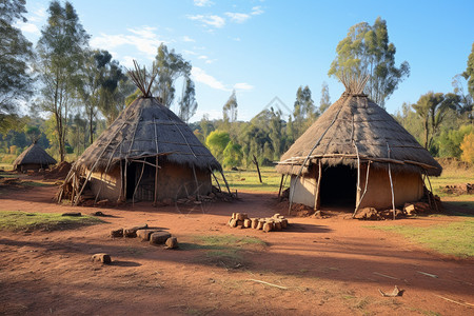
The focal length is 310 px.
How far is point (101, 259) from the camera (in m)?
5.016
